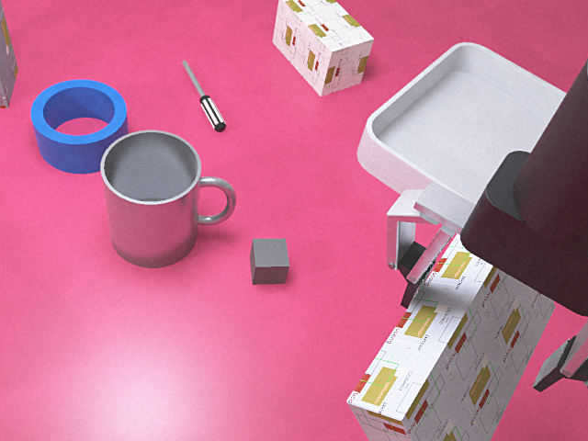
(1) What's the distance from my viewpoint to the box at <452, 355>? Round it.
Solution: Close to 15 inches.
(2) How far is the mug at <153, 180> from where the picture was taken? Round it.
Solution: 26 inches.
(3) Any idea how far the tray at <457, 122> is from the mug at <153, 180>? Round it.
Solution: Looks like 16 inches.
